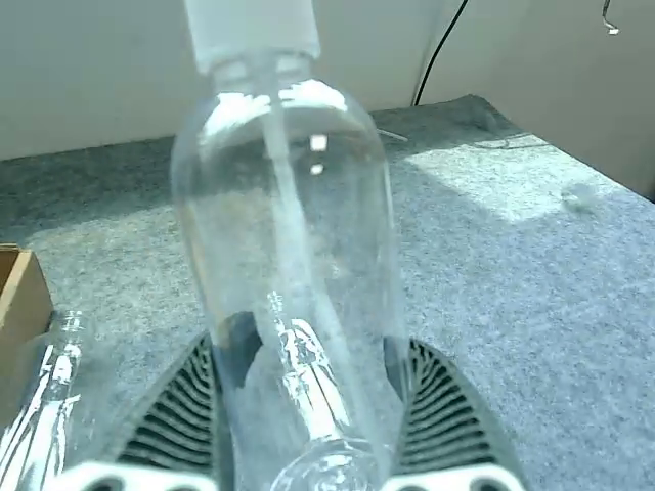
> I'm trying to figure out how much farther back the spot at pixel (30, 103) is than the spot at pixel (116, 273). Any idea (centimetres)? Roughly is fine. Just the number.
8
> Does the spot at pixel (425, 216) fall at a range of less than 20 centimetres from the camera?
no
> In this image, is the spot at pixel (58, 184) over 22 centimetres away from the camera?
yes
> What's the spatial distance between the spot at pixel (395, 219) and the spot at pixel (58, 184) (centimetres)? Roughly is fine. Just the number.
26
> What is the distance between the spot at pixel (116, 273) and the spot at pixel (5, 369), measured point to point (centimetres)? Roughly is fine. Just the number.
9
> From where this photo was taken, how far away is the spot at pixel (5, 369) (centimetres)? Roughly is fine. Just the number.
20
